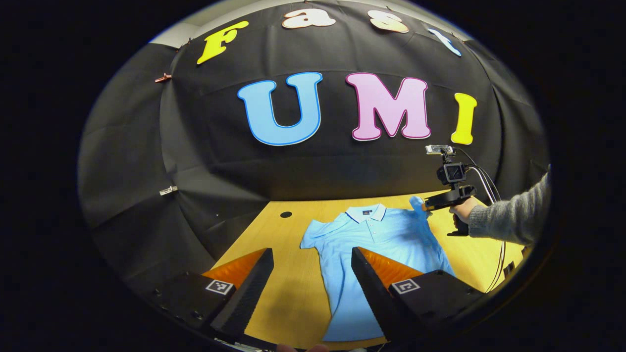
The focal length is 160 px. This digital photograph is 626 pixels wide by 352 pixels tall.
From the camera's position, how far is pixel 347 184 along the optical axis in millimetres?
683

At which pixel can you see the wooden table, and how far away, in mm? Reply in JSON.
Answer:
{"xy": [292, 274], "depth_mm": 359}

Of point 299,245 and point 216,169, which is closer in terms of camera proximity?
point 299,245

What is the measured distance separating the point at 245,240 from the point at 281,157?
0.402 metres

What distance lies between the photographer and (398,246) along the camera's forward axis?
0.400 metres

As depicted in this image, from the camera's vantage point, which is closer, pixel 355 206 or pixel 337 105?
pixel 337 105

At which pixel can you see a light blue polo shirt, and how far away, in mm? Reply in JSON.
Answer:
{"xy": [377, 245], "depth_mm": 434}

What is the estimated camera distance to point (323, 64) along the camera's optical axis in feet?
1.507

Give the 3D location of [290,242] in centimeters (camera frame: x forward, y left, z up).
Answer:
(50.1, 7.8, -26.1)

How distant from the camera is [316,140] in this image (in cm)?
59.6

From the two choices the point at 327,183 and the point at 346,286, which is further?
the point at 327,183

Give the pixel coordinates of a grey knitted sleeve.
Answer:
[511, 218]

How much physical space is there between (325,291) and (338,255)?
14.8 cm

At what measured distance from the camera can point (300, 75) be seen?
479 mm

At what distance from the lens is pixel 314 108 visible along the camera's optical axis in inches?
21.10

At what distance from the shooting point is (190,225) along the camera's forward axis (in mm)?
598

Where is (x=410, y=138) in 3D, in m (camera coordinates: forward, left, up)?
(0.548, -0.400, 0.178)

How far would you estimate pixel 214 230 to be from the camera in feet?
2.193

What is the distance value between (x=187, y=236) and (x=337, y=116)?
0.952m

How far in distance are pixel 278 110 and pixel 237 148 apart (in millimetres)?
255
